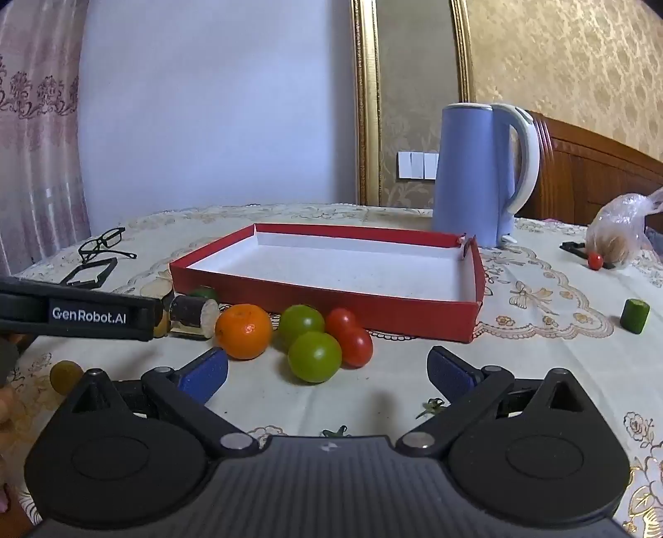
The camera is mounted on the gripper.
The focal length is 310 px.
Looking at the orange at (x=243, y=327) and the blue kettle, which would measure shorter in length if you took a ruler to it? the orange
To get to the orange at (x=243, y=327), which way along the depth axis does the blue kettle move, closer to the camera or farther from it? closer
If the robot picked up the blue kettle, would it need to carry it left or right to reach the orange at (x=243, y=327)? left
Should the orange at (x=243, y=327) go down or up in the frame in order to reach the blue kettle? up
